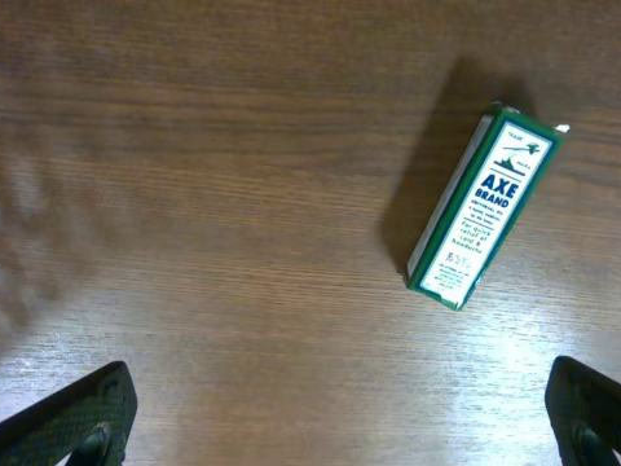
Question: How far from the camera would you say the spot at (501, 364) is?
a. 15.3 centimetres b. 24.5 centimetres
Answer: b

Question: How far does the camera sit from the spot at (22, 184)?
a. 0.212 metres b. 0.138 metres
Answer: a

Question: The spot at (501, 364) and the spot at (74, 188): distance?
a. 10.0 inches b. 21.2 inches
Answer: a

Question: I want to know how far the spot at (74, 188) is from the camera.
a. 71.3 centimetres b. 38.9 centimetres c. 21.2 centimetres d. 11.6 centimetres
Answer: c

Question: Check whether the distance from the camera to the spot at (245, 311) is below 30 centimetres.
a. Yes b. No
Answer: a

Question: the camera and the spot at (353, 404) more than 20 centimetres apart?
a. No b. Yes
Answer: b

